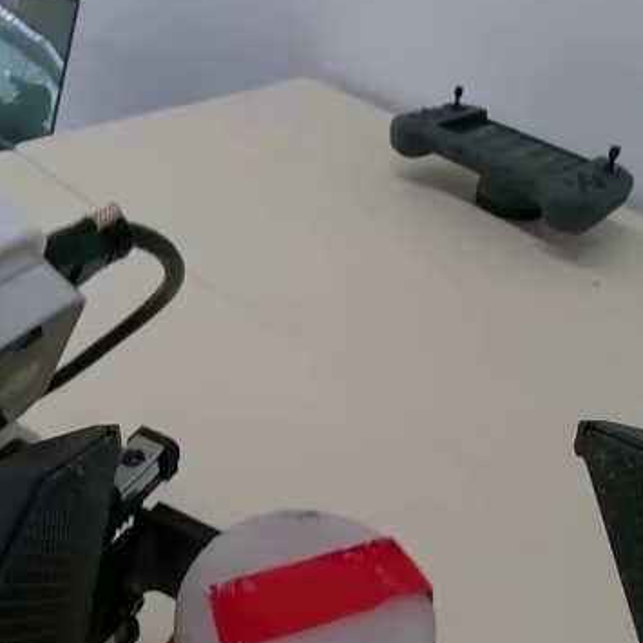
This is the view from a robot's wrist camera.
Side to side, the width of the red label strip near (278, 602) is about eleven millimetres.
From the lens, the red label strip near (278, 602) is about one hundred thirteen millimetres away.
Lengthwise, the red label strip near (278, 602) comes in at around thirty-five millimetres.
